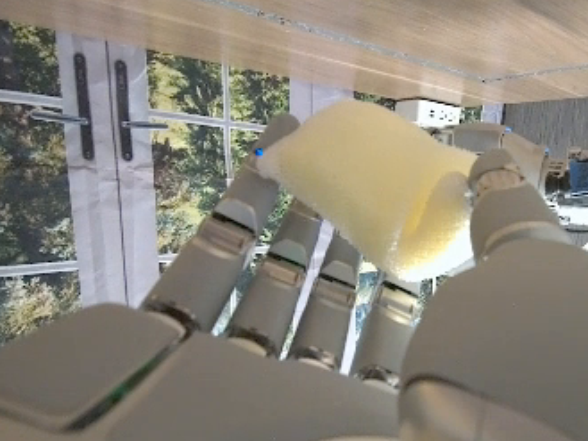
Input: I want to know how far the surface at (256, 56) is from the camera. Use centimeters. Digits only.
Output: 63.6
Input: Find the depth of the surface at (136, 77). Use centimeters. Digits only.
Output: 65.5
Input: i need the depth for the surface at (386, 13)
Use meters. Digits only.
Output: 0.404
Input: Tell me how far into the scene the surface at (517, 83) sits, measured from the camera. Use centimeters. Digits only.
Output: 62.2
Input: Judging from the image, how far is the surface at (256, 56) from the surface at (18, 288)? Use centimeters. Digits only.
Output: 43.9
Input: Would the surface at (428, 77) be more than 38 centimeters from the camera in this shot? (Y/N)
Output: Y
